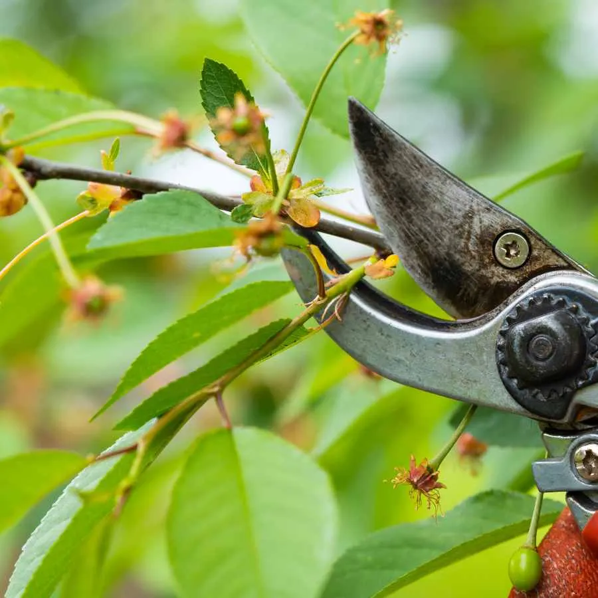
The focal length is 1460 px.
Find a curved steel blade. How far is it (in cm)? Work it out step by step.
Pixel: (440, 222)
Opposite edges: (349, 118), (512, 292)
Apparent size = √((512 - 349)² + (292 - 118)²) = 238 px
True size ≈ 4.7 cm
Depth = focal length × true size / apparent size = 1460 × 4.7 / 238 = 28.8 cm
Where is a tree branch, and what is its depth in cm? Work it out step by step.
Pixel: (155, 187)
Opposite edges: (22, 161), (387, 243)
Apparent size = √((387 - 22)² + (243 - 161)²) = 374 px
True size ≈ 7.1 cm
Depth = focal length × true size / apparent size = 1460 × 7.1 / 374 = 27.7 cm
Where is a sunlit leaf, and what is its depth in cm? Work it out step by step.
Pixel: (198, 331)
Opposite edges: (96, 416), (288, 282)
Apparent size = √((288 - 96)² + (416 - 282)²) = 234 px
True size ≈ 4.4 cm
Depth = focal length × true size / apparent size = 1460 × 4.4 / 234 = 27.5 cm
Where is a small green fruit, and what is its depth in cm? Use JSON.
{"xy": [525, 569], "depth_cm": 27.8}
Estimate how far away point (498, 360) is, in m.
0.283
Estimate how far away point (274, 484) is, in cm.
26.5
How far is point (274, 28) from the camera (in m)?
0.339
